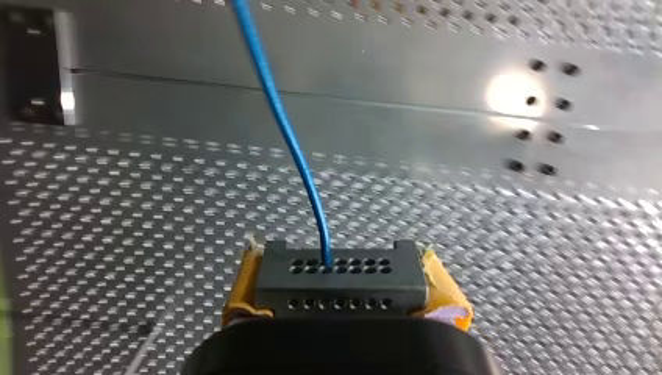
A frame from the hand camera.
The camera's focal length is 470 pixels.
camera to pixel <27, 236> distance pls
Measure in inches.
About 18.5 inches from the camera.
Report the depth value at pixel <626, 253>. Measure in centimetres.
47.1 centimetres, roughly.
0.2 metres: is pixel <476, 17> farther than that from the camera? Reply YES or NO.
YES
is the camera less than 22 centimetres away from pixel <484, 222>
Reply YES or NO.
NO
